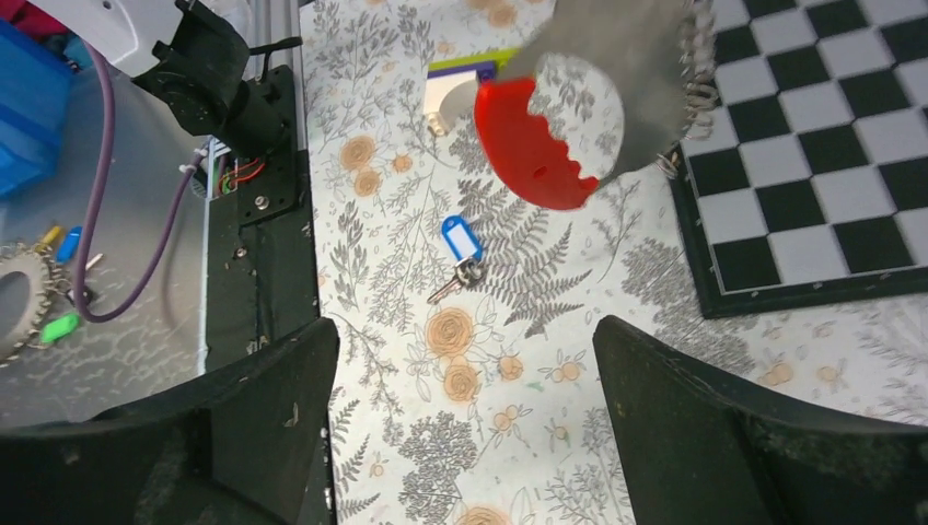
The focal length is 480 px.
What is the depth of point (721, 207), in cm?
32.5
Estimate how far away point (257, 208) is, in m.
0.48
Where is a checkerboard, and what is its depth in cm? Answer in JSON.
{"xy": [800, 188], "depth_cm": 31.3}
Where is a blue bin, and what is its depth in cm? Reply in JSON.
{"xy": [36, 76], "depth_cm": 63.9}
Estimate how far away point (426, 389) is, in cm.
36.5
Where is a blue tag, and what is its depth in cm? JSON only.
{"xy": [459, 235], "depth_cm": 39.8}
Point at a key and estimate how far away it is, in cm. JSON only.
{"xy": [468, 268], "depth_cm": 38.9}
